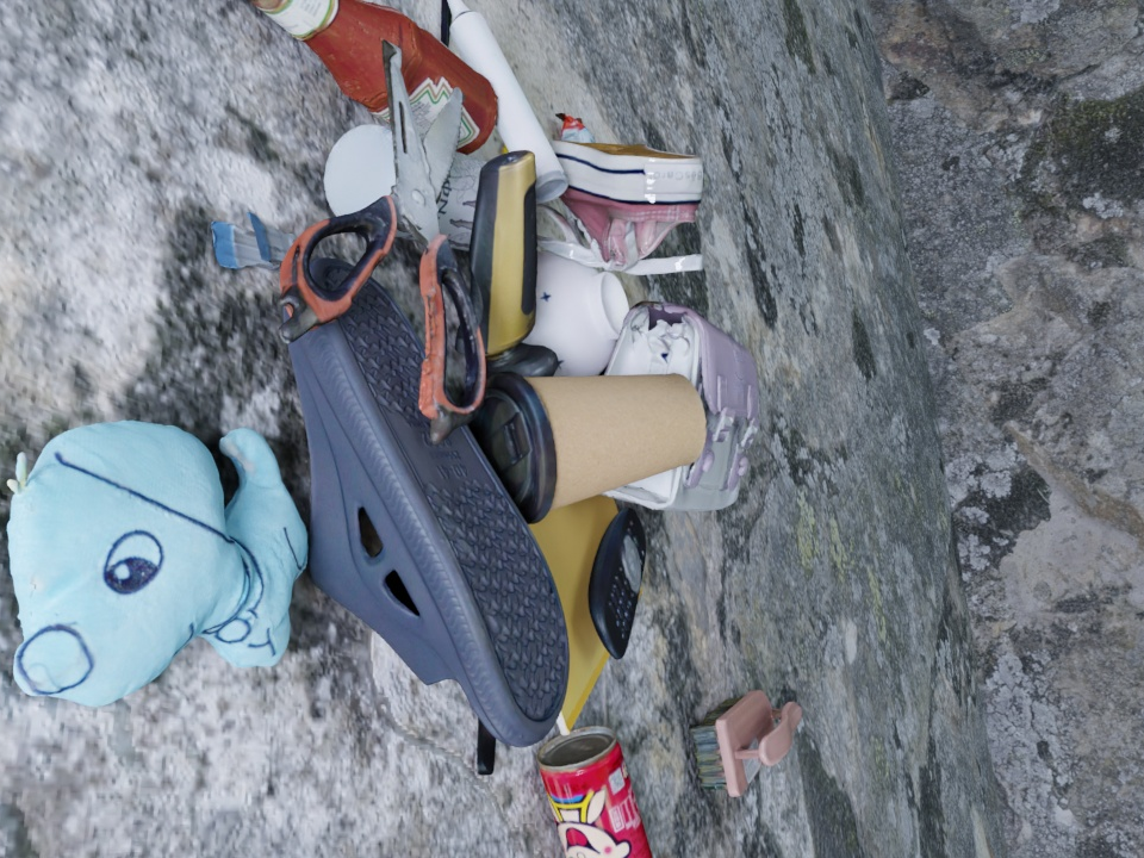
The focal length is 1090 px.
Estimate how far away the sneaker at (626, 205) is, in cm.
76.5
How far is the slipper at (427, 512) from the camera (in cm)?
56.0
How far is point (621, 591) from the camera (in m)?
0.760
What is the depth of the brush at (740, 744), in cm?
94.8
